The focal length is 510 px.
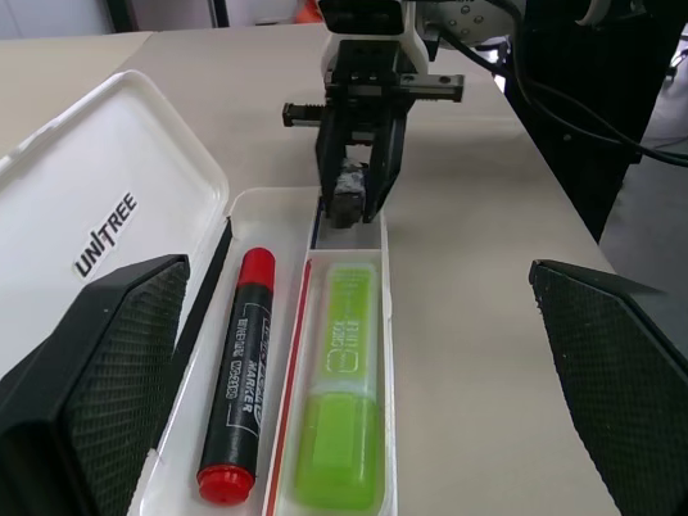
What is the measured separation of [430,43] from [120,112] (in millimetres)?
190

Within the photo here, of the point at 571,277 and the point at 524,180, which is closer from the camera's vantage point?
the point at 571,277

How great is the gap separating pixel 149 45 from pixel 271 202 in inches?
17.58

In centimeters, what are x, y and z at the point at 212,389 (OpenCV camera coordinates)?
(-5.3, 5.2, 20.2)

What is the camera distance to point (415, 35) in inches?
10.70

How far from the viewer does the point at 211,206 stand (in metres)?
0.278

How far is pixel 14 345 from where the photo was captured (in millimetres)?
153

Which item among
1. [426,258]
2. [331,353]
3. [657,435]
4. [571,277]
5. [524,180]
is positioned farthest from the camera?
[524,180]

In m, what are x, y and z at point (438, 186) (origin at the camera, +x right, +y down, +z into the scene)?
(0.059, -0.046, 0.323)

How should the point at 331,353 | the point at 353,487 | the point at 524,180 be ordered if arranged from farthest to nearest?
the point at 524,180
the point at 331,353
the point at 353,487

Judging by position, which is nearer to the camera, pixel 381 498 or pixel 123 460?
pixel 123 460

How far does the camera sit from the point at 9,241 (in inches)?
6.39

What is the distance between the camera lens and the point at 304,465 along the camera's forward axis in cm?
16.5

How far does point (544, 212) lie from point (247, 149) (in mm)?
210

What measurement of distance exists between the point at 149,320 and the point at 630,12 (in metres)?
0.345

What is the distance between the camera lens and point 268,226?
290 mm

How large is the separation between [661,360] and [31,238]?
183 mm

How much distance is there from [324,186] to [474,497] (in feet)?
0.522

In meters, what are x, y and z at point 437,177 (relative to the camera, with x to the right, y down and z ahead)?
(0.060, -0.053, 0.332)

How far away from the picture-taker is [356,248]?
0.269m

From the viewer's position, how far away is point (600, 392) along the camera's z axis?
0.080 m

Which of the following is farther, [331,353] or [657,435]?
[331,353]

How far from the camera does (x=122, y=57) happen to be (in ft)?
1.906
